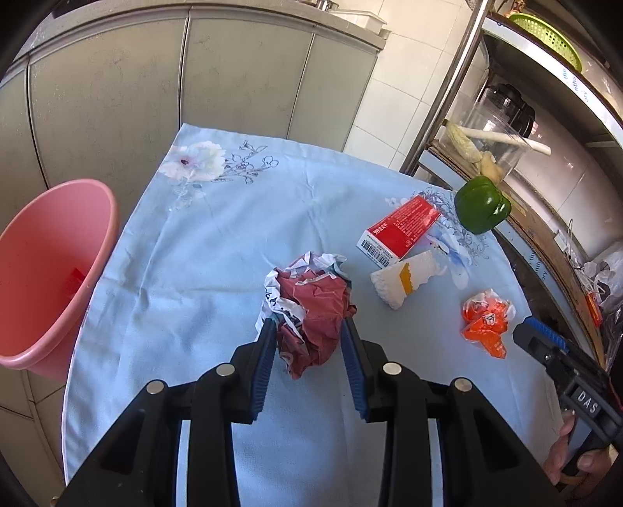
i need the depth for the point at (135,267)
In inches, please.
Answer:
about 5.7 inches
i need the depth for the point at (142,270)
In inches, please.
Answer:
about 5.7 inches
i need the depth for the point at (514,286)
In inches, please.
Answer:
about 10.3 inches
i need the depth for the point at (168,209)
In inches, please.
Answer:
about 7.4 inches
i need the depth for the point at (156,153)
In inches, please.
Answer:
about 19.3 inches
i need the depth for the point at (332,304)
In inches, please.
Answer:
about 4.9 inches
